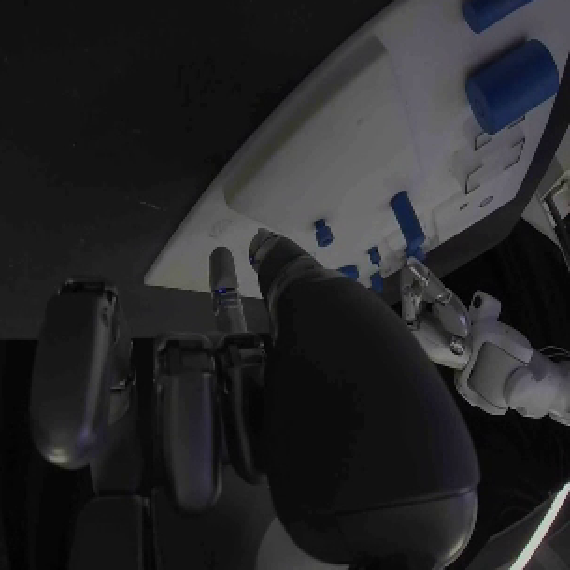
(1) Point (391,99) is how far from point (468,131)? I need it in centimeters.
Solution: approximately 10.4 centimeters
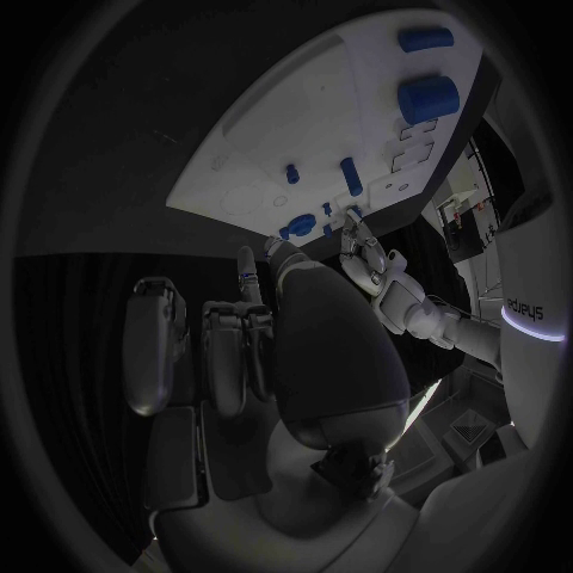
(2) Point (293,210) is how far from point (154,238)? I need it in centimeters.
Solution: approximately 24.6 centimeters
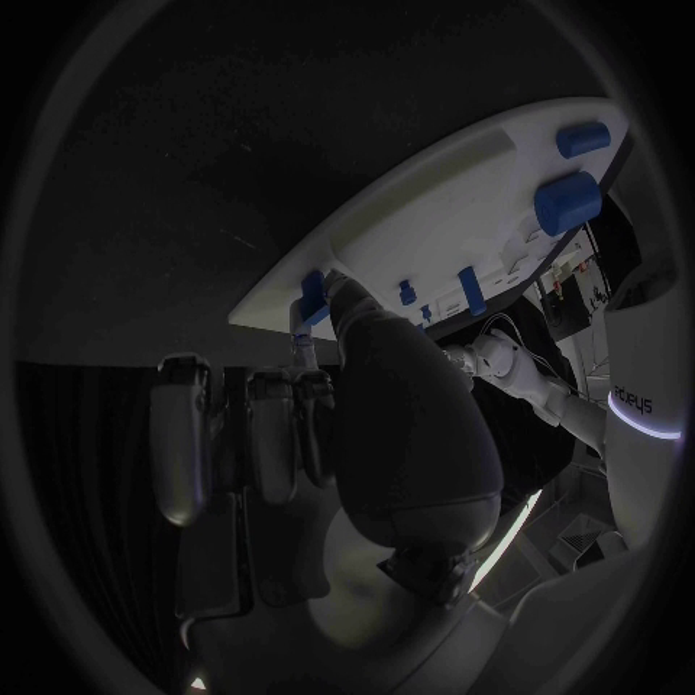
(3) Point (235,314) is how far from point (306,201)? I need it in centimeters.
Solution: approximately 10.2 centimeters
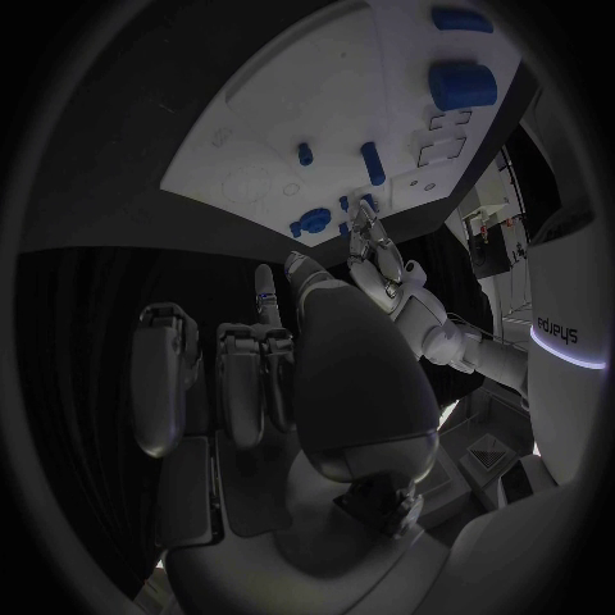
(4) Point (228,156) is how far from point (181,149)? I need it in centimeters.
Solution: approximately 4.8 centimeters
